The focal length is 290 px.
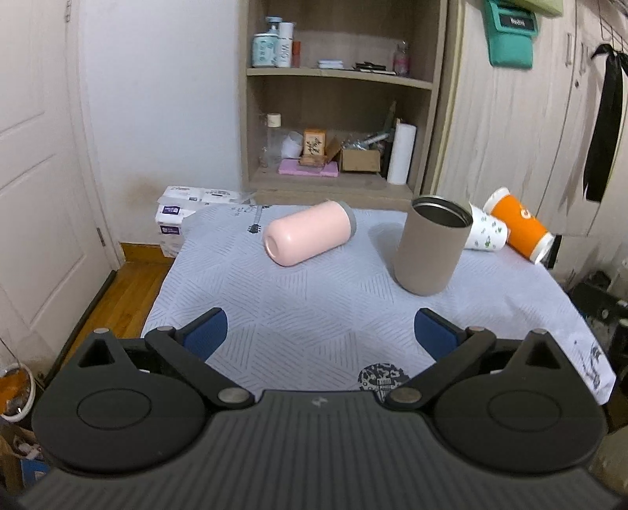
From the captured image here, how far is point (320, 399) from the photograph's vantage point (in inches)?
2.32

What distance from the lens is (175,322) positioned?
0.892 feet

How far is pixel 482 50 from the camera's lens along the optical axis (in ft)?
1.590

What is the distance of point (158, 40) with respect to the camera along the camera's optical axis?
2.564ft

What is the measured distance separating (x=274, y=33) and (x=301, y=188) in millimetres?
425

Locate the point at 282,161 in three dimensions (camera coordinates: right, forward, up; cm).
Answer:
(-10.8, 87.6, 25.5)

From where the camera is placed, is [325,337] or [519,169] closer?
[325,337]

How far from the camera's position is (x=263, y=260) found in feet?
1.214

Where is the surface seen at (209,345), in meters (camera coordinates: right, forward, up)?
(-0.047, 0.115, -0.044)

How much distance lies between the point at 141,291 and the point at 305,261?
1223mm

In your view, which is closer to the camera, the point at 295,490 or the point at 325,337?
the point at 295,490

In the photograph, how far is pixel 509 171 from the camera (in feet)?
2.134

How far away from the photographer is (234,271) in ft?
1.145

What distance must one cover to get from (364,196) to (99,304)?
132.4cm

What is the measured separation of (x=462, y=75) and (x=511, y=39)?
0.169 meters

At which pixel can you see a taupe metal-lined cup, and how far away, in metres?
(429,245), 0.295 metres

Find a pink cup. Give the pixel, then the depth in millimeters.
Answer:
(308, 232), 353 millimeters

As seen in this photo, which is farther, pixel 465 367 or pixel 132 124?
pixel 132 124

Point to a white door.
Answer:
(35, 176)

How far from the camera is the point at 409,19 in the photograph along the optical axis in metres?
0.697

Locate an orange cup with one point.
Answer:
(517, 229)

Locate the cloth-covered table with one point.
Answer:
(314, 305)
